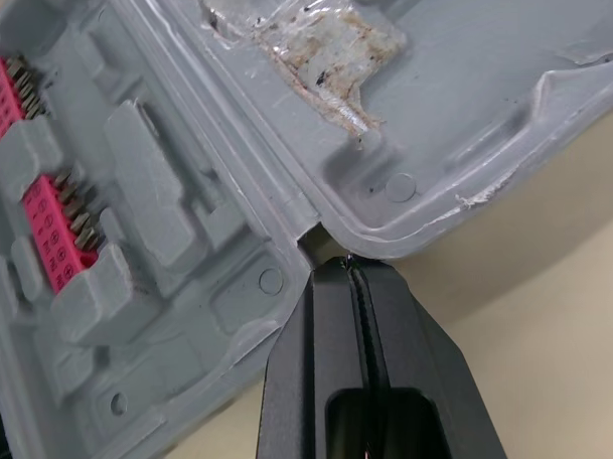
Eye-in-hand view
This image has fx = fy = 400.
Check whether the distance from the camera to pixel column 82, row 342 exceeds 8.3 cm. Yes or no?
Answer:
Yes
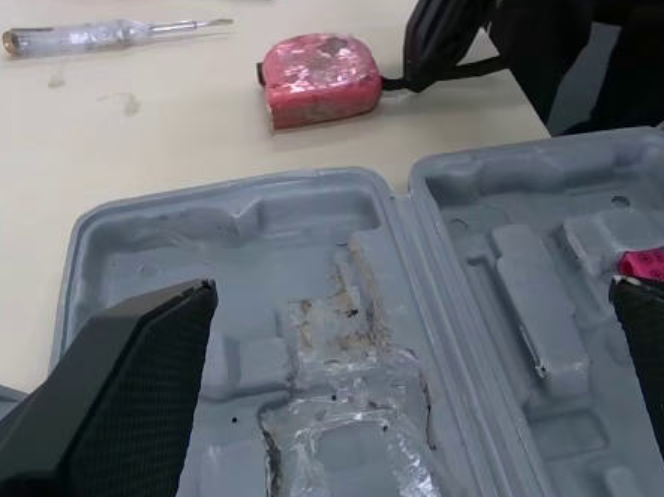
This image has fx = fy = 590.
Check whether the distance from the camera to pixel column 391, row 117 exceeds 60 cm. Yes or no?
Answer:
No
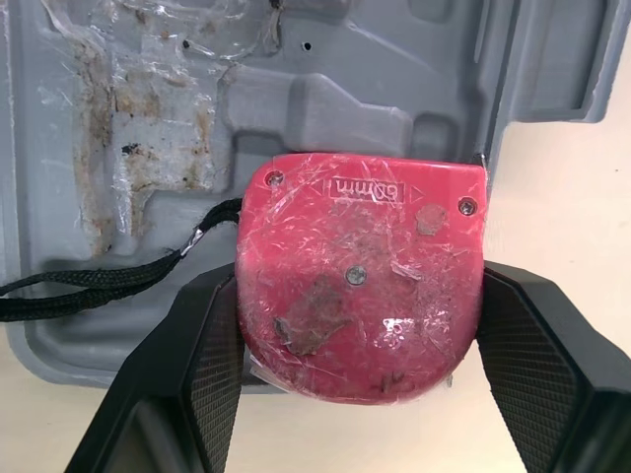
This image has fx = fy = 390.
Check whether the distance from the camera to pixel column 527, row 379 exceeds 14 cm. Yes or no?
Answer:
No
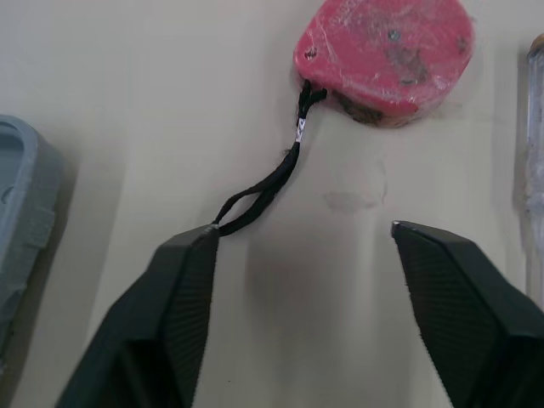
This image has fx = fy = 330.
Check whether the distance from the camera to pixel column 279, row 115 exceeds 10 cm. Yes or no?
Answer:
Yes
